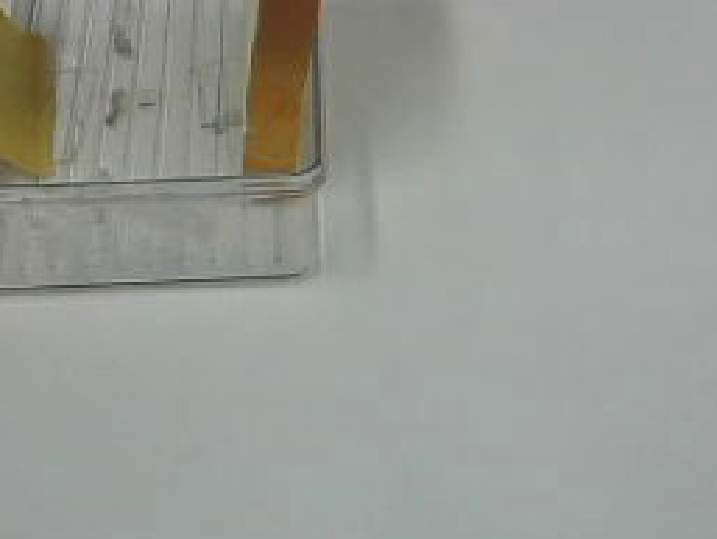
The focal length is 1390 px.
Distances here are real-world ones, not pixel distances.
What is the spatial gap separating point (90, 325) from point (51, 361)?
1.9cm

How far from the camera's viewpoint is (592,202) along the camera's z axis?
48.1cm

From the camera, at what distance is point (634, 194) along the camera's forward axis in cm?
48.3

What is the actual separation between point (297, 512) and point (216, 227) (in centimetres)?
9.9

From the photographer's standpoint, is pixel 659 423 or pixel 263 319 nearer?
pixel 659 423

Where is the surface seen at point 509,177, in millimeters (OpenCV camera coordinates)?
(52, -32, 491)

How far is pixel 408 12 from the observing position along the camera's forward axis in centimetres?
55.7

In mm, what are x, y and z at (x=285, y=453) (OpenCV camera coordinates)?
(-22, 55, 411)

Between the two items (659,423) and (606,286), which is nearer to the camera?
(659,423)

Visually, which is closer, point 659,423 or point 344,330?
point 659,423

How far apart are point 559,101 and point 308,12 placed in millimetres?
128

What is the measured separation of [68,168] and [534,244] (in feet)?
0.55

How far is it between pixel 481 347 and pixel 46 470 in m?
0.14

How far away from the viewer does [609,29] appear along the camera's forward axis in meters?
0.55

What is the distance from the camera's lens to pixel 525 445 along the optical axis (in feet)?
1.35

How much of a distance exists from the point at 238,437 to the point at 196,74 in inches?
6.84

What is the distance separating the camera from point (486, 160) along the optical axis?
497 millimetres

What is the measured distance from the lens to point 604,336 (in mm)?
440

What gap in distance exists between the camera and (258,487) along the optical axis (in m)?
0.40

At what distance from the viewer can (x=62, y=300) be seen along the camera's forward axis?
0.46 m

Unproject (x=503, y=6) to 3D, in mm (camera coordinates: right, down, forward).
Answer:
(56, -101, 556)
